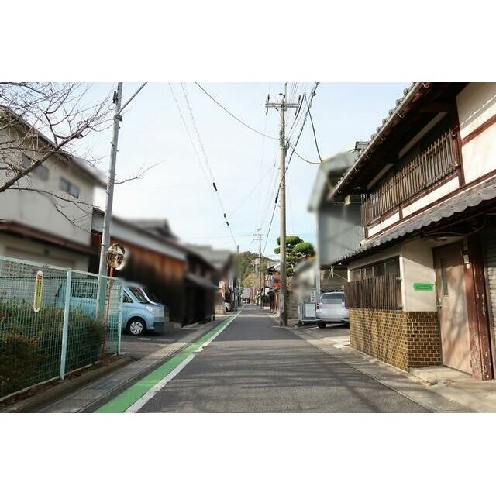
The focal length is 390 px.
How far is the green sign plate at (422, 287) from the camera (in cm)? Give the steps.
Edges: (412, 286), (433, 287)
Real size ≈ 37.1 cm
Size in pixels = √((433 - 412)² + (287 - 286)²) = 21 px
Distance = focal length × real size / size in pixels = 390 × 37.1 / 21 = 689.0 cm
